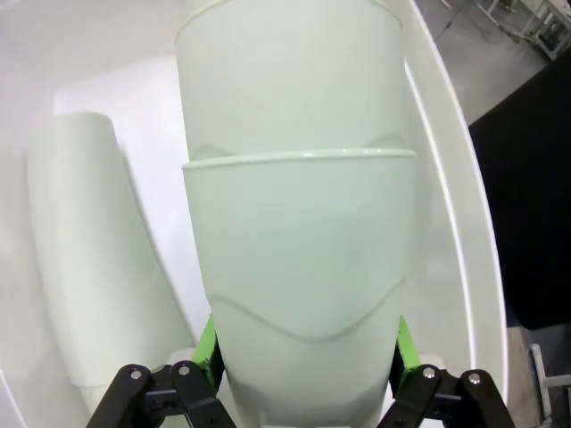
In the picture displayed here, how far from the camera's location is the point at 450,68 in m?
2.091

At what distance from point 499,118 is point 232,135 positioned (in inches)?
21.20

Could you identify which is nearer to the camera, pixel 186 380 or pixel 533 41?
pixel 186 380

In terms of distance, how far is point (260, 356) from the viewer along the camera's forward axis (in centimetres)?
8.9

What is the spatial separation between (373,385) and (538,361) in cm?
186.4

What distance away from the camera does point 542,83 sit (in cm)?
32.7

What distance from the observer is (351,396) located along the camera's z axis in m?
0.093

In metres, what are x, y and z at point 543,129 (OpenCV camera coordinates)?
(0.377, -0.141, 0.342)

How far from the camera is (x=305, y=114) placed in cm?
7.0

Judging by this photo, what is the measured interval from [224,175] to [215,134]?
0.011m

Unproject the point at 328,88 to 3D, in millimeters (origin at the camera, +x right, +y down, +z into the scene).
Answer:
(10, -32, 69)

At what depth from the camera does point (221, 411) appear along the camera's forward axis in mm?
78

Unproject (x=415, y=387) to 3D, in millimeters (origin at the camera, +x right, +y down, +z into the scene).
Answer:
(40, 50, 84)

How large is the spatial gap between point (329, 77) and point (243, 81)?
21 mm

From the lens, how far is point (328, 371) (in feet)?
0.287

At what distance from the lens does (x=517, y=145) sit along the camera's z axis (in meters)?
0.396

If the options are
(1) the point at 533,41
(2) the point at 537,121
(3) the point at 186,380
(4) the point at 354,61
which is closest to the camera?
(4) the point at 354,61

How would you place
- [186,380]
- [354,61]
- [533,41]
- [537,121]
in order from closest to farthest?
[354,61] < [186,380] < [537,121] < [533,41]

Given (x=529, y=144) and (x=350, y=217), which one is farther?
(x=529, y=144)

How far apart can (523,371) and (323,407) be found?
1.824m

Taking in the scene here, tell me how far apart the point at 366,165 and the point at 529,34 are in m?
5.183

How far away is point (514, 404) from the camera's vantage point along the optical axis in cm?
116.8

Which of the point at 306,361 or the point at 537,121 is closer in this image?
the point at 306,361
